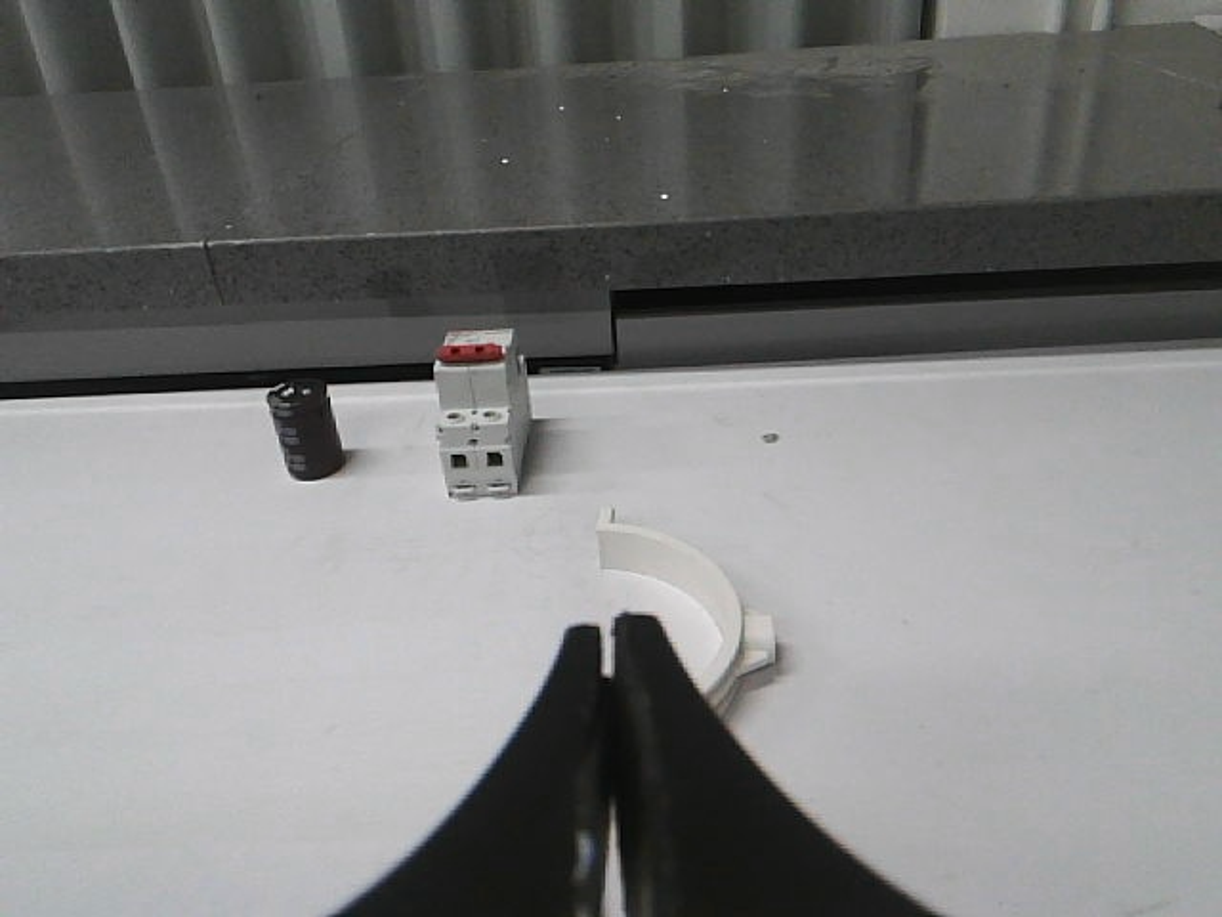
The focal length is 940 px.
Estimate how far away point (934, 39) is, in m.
1.03
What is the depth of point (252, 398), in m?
0.58
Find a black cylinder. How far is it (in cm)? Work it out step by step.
Pixel: (298, 402)
Opposite edges: (293, 381), (319, 477)
Size in pixels = √((319 − 293)² + (477 − 381)²) = 99 px
True size ≈ 5.2 cm
Distance = focal length × true size ÷ size in pixels = 940 × 5.2 ÷ 99 = 49.4 cm
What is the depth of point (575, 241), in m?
0.53
